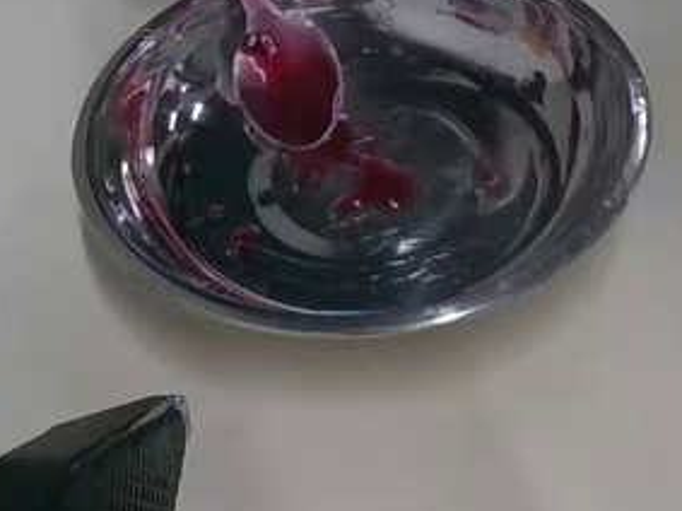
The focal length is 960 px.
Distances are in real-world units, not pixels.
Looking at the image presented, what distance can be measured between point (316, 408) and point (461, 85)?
10.5cm

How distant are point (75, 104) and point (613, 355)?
17.5cm

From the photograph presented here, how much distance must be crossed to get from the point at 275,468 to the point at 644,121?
0.402 ft

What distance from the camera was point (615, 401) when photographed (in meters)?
0.206

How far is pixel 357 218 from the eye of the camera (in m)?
0.247

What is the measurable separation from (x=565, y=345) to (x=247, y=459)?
0.076 metres

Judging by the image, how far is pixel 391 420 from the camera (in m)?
0.210

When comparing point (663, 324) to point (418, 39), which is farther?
point (418, 39)

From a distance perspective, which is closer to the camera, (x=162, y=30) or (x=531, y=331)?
(x=531, y=331)

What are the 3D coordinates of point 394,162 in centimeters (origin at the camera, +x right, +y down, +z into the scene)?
(1.4, -2.4, 25.7)

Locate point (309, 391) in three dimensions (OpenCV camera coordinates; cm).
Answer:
(-0.7, 3.1, 21.7)

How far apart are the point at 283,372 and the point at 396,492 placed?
0.136 feet

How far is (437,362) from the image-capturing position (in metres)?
0.218

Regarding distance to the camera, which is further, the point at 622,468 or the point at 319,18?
the point at 319,18

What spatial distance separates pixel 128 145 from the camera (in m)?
0.248

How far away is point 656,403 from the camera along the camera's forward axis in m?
0.204

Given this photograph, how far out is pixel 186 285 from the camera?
21.8 cm

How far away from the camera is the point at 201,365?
227mm

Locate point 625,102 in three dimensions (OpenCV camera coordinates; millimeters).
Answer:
(72, -39, 240)

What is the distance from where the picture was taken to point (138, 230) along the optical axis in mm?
230

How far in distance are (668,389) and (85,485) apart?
161 mm
